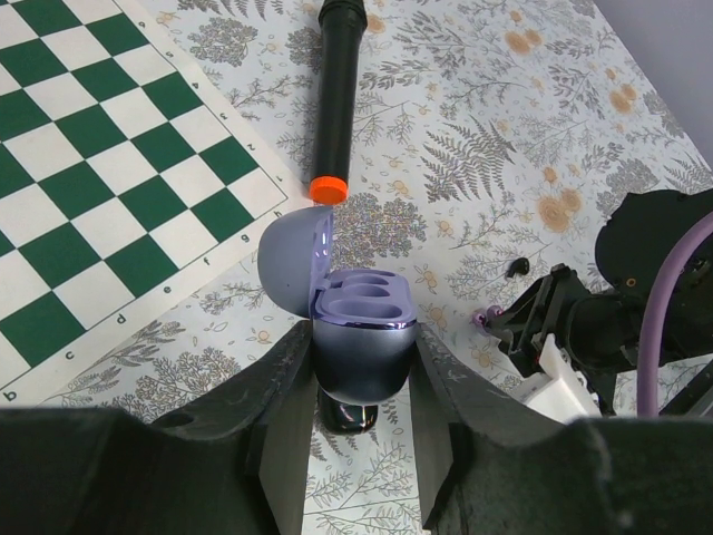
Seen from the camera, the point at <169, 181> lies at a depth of 38 centimetres.
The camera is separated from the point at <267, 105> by 45 centimetres.
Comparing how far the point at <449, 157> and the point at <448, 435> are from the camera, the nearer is the point at <448, 435>.
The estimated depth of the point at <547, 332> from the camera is 31 centimetres.
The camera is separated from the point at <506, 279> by 48 centimetres.
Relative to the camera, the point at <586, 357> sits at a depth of 31 centimetres.
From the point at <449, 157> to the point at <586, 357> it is 27 centimetres.
